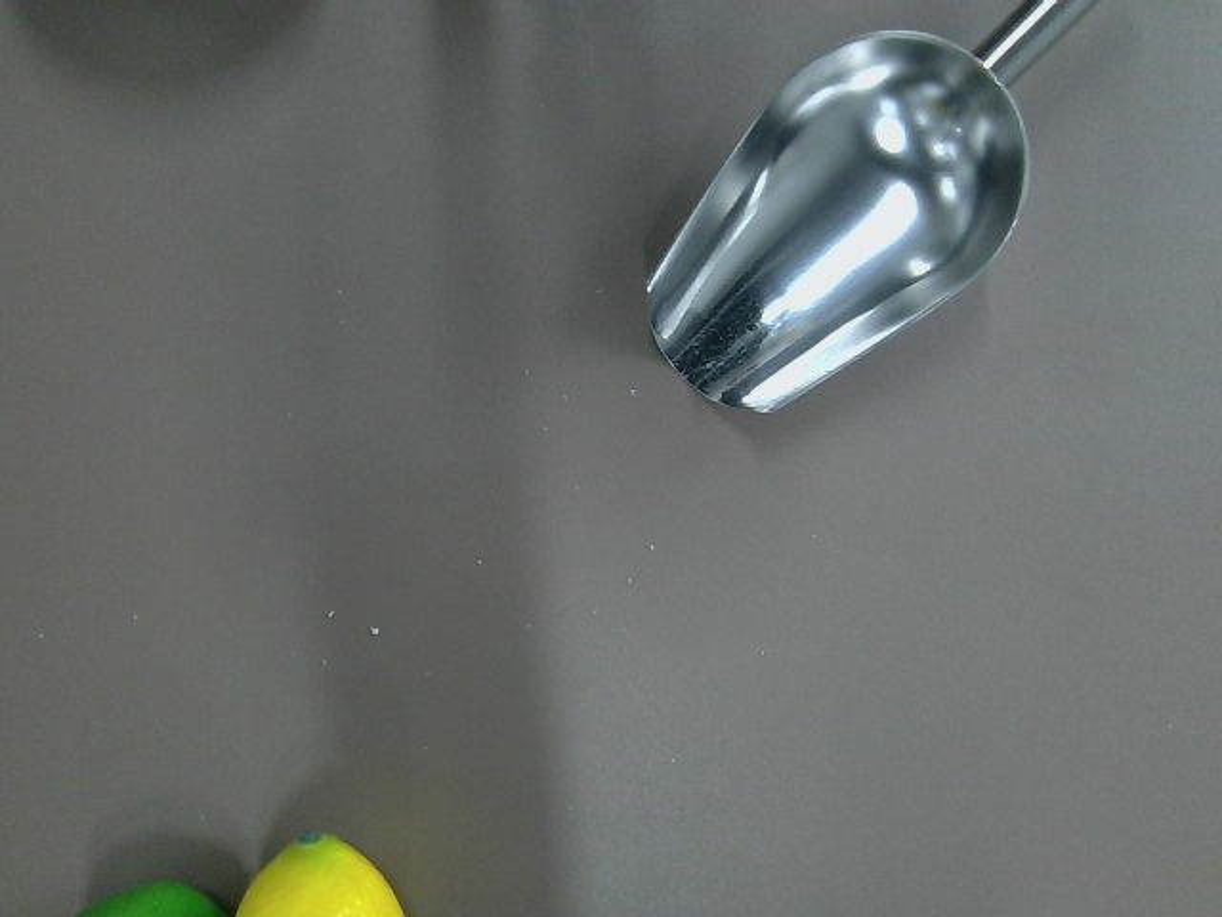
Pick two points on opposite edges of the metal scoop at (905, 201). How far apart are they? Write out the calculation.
Actual size: about 9.6 cm
Endpoints: (776, 97), (983, 265)
Apparent size = sqrt((983 - 776)^2 + (265 - 97)^2) = 267 px
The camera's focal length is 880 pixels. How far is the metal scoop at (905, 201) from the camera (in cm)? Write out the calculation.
Distance from the camera = focal length * actual size / apparent size = 880 * 9.6 / 267 = 31.6 cm
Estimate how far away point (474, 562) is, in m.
0.361
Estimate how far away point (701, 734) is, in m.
0.359
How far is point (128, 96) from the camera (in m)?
0.361
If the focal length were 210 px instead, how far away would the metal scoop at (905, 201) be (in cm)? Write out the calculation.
Distance from the camera = focal length * actual size / apparent size = 210 * 9.6 / 267 = 7.6 cm
